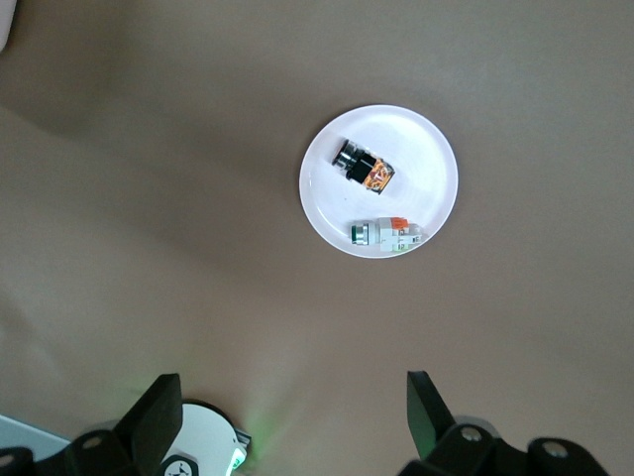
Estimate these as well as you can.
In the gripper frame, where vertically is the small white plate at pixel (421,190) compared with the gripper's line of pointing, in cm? up 8.3 cm
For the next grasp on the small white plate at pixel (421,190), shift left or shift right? right
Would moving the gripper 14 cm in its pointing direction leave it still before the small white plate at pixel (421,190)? yes
